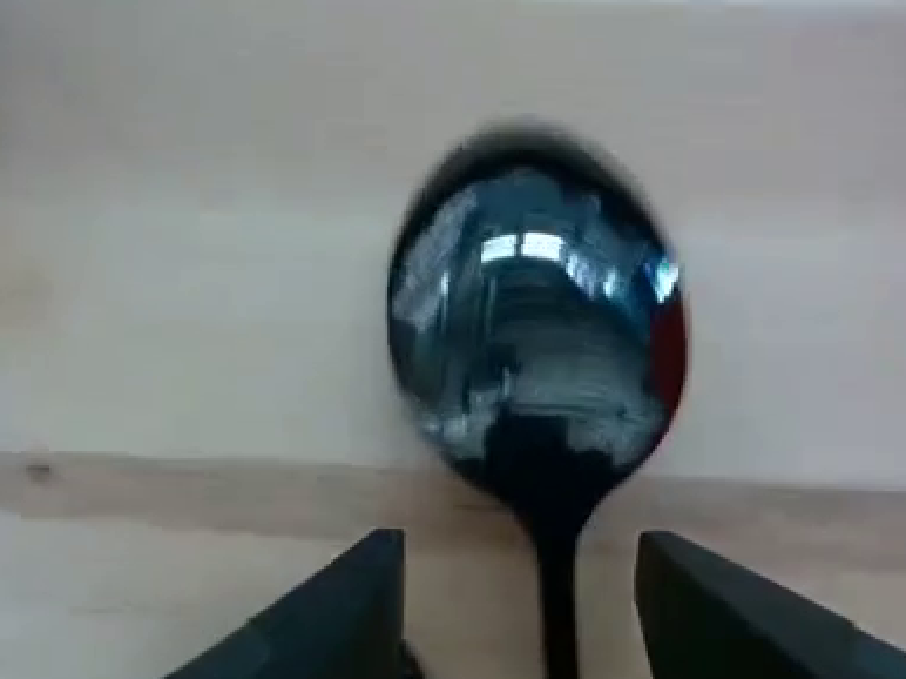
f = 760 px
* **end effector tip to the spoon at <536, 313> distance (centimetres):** 3.6
